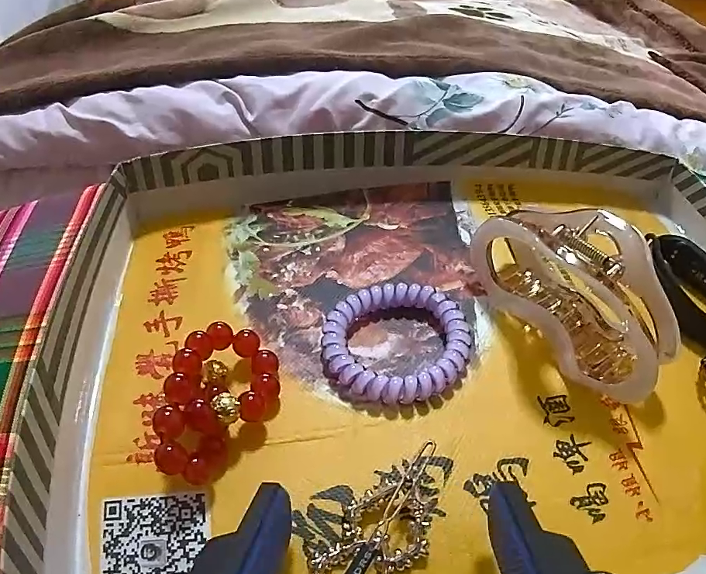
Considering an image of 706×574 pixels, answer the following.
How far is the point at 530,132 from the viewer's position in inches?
19.63

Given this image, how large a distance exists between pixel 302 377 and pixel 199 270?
0.077 metres

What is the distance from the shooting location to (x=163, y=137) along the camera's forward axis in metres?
0.487

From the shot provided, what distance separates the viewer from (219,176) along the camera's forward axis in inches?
9.18

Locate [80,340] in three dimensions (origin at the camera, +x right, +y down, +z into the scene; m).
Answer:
(-0.105, 0.016, 0.161)

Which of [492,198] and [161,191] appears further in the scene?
[492,198]

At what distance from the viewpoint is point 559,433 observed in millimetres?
148

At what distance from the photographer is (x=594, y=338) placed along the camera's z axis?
15.8 cm

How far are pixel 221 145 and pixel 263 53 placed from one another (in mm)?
405

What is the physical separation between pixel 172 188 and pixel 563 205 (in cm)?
21.3

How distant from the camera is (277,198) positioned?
244mm

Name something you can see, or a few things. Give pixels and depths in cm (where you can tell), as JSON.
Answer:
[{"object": "shallow tray", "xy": [35, 385], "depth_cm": 12.5}, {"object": "black wristband", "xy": [705, 288], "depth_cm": 20.1}, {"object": "gold chain hair clip", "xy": [368, 555]}, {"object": "purple coil hair tie", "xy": [395, 342]}, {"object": "red bead bracelet", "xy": [213, 400]}, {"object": "brown blanket", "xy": [322, 28], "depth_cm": 67.5}]

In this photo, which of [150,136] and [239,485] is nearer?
[239,485]

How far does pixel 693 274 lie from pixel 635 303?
10.3cm

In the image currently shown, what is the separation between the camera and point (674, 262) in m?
0.212

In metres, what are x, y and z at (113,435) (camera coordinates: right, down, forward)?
(-0.086, 0.049, 0.147)

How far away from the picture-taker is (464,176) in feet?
0.827

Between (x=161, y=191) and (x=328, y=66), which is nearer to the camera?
(x=161, y=191)
